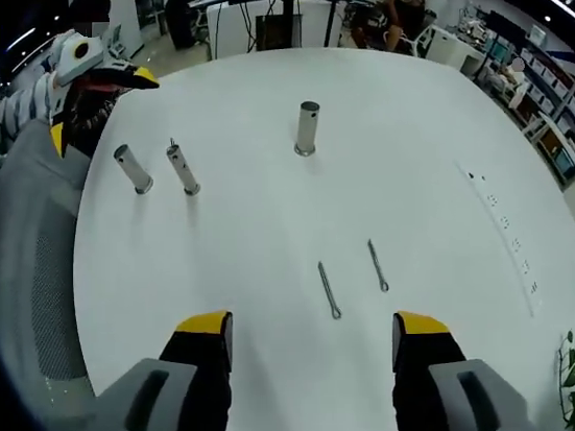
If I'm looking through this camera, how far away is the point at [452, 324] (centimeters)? About 15.7 centimeters.
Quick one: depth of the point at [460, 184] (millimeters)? Close to 243 millimeters.
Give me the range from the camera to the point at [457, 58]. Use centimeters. About 174.8 centimeters from the camera.
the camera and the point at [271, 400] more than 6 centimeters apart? yes
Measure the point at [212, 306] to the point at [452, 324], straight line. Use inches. It's about 9.1 inches.
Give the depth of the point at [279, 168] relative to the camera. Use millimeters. Roughly 241 millimeters.
